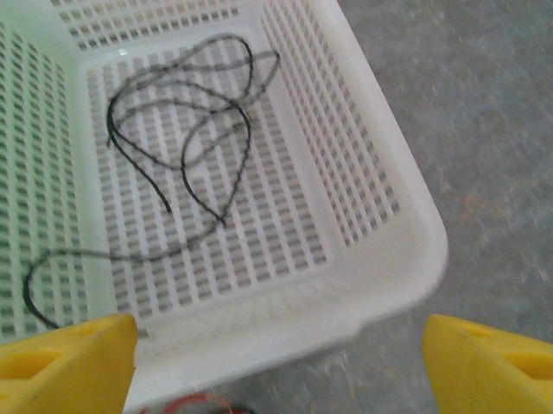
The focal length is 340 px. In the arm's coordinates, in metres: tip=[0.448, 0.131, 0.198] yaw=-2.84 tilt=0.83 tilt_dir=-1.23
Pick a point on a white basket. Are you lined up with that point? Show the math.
White basket: at (333, 245)
Going straight down, the gripper lands at: (286, 332)
Error right in the picture ~ 0.035 m
Error up in the picture ~ 0.067 m
Picture right, in the arm's axes = (cos(yaw), sin(yaw)) = (cos(-2.84), sin(-2.84)) = (-0.955, -0.297)
Picture up, in the arm's axes = (-sin(yaw), cos(yaw)) = (0.297, -0.955)
Move = error right * picture right + error up * picture up = 0.035 * (-0.955, -0.297) + 0.067 * (0.297, -0.955) = (-0.014, -0.074) m
New position = tip + move = (0.448, 0.131) + (-0.014, -0.074) = (0.434, 0.057) m
Distance to move = sqrt((-0.014)**2 + (-0.074)**2) = 0.075 m
Lined up (within 0.02 m)? 0.075 >= 0.02, so no
